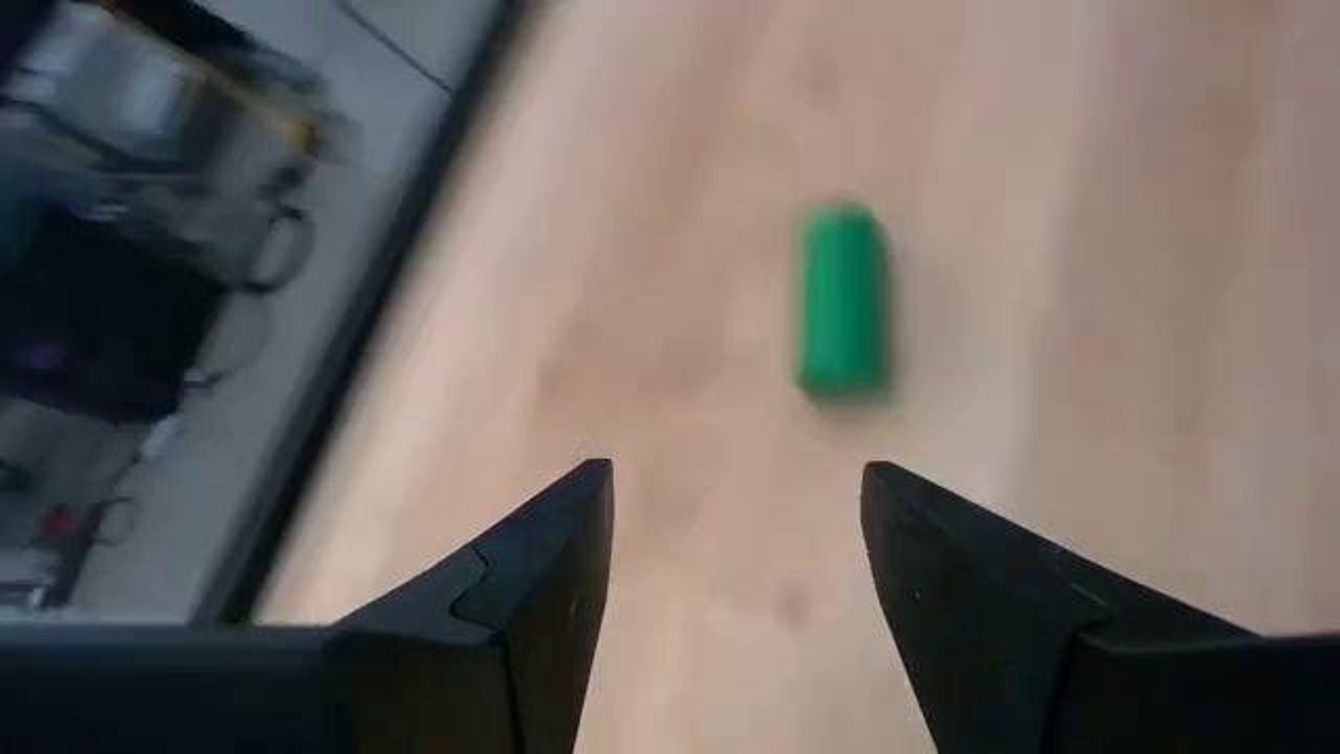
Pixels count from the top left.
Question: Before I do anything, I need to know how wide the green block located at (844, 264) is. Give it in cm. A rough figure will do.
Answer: 3 centimeters

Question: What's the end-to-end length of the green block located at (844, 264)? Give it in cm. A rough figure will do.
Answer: 7 centimeters

